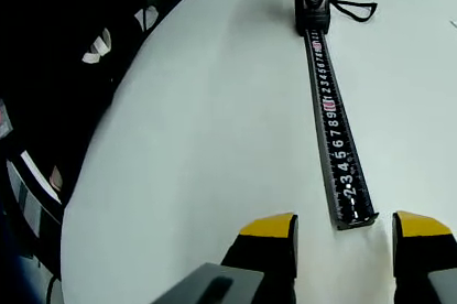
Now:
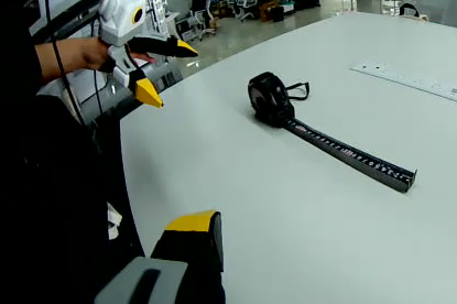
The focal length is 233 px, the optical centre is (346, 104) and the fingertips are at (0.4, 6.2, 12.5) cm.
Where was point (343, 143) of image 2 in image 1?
[337, 91]
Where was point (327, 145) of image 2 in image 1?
[318, 81]
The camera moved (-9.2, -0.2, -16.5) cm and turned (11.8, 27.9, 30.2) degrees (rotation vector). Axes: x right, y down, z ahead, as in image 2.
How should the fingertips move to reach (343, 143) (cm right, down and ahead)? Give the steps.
Match in image 1: (337, 91)
Lens distortion: small
With the camera's turn undone = (337, 91) rotated by (-11.8, -27.9, -30.2) degrees = (223, 180)
Shift in x = 223 - 343 = -120 px
Pixels from centre = 223 - 346 = -123 px
Depth = (focal length × move right - pixels from centre × move ahead) / shift = (233 × (-9.2) - (-123) × (-16.5)) / (-120) = (-2143.6 - 2029.5) / (-120) = -4173.1 / (-120) = 34.8 cm
Right of the camera ≈ -0.5 cm
Down from the camera ≈ 6.0 cm
From the fingertips = (right, down, depth) - fingertips = (-0.5, 6.0, 34.8) - (0.4, 6.2, 12.5) = (-0.9, -0.2, 22.3) cm
Between the fingers? no
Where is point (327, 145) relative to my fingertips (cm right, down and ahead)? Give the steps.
Match in image 1: (318, 81)
Lens distortion: small
With the camera's turn undone = (318, 81) rotated by (-11.8, -27.9, -30.2) degrees = (193, 184)
Shift in x = 193 - 327 = -134 px
Pixels from centre = 193 - 346 = -153 px
Depth = (focal length × move right - pixels from centre × move ahead) / shift = (233 × (-9.2) - (-153) × (-16.5)) / (-134) = (-2143.6 - 2524.5) / (-134) = -4668.1 / (-134) = 34.8 cm
Right of the camera ≈ -2.8 cm
Down from the camera ≈ 6.3 cm
From the fingertips = (right, down, depth) - fingertips = (-2.8, 6.3, 34.8) - (0.4, 6.2, 12.5) = (-3.2, 0.1, 22.3) cm
Between the fingers? no
